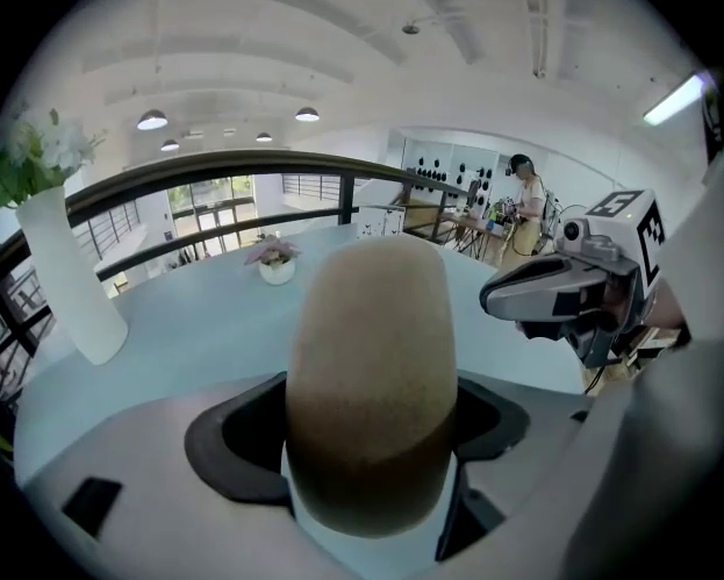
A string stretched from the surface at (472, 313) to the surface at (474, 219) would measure 1.830 m.
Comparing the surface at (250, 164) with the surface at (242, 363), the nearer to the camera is the surface at (242, 363).
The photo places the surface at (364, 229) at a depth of 0.331 m.
